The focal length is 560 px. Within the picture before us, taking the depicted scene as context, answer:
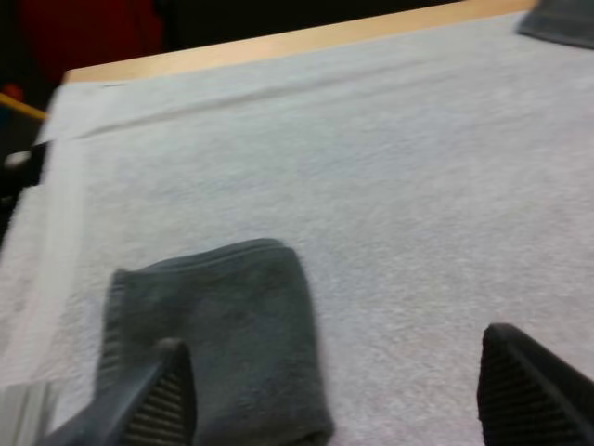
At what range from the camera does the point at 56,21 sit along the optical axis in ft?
3.717

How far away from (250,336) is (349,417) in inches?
2.92

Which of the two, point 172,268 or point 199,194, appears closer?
point 172,268

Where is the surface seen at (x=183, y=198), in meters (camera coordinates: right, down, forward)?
(-0.107, -0.030, 0.482)

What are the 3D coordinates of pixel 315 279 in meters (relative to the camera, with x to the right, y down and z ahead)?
(0.004, 0.033, 0.402)

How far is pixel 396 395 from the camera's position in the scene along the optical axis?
0.333m

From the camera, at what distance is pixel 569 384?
7.9 centimetres

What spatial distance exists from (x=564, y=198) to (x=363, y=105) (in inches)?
8.20

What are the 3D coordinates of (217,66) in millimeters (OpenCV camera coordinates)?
(-103, -187, 638)

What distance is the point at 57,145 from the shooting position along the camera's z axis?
0.562m

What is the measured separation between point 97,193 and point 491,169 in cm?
33.6

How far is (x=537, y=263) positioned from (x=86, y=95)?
49.5 cm

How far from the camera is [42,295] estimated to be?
0.425 meters

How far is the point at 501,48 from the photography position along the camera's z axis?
58.9 centimetres

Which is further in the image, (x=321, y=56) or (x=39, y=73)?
(x=39, y=73)

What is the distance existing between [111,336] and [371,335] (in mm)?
161

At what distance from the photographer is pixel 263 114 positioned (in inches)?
21.96

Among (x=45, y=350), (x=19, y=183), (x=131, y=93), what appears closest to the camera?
(x=45, y=350)

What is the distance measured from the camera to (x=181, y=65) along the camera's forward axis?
25.69 inches

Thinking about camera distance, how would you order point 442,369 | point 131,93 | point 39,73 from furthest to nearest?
point 39,73 → point 131,93 → point 442,369

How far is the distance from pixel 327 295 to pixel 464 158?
0.586 feet

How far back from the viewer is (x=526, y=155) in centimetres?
46.7

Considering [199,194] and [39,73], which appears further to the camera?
[39,73]
